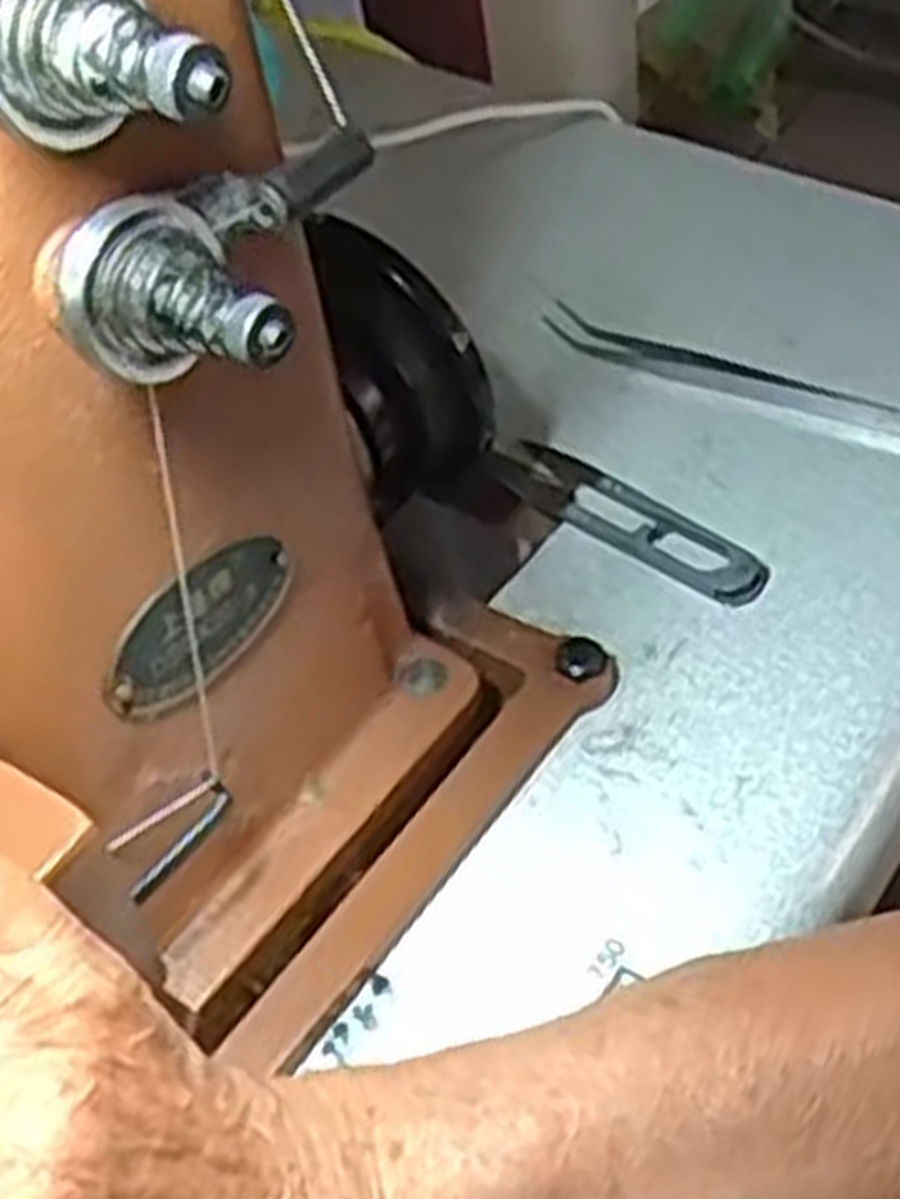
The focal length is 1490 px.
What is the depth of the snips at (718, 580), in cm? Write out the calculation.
Edge pixels: (489, 451), (762, 590)
True size ≈ 9.8 cm
Size in the image = sqrt((762 - 489)^2 + (590 - 451)^2) = 306 px
Distance = focal length * true size / size in the image = 1490 * 9.8 / 306 = 47.7 cm
